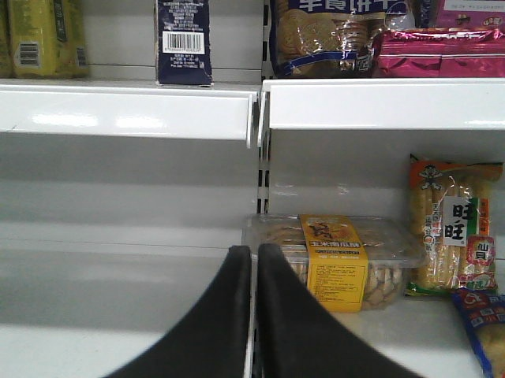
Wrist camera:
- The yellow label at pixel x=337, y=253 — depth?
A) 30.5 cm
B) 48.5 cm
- B) 48.5 cm
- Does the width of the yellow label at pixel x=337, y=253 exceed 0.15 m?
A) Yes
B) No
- B) No
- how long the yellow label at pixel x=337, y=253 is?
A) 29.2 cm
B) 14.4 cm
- B) 14.4 cm
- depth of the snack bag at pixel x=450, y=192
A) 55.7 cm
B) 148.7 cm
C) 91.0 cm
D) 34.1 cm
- A) 55.7 cm
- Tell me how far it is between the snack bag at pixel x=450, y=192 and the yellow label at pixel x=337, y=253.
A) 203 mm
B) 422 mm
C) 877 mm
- A) 203 mm
